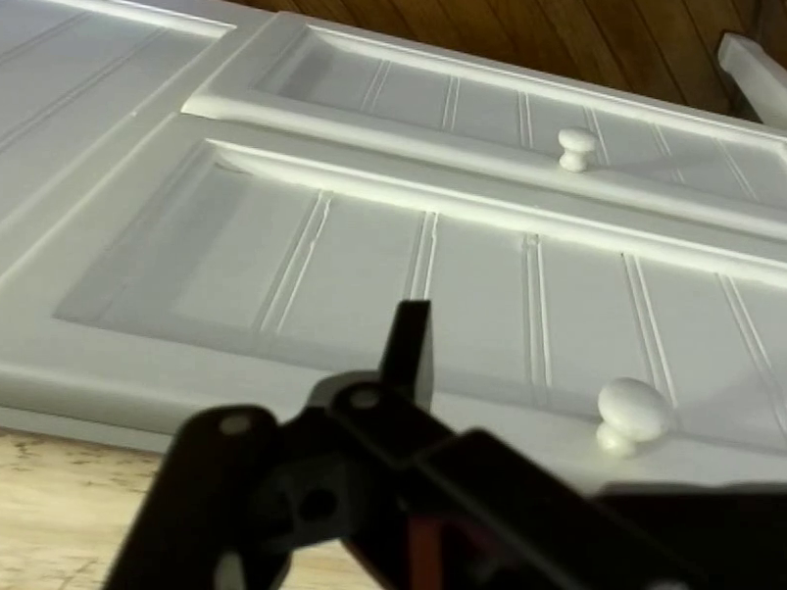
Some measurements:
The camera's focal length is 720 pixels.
Looking at the picture, what's the actual width of the round white knob located at x=634, y=410? A rough figure will do. Reply in plain English.

The width across the round white knob located at x=634, y=410 works out to 3 cm.

Depth to the round white knob located at x=634, y=410, please. A rough figure will do. Reply in plain English.

The image puts the round white knob located at x=634, y=410 at a depth of 25 cm.

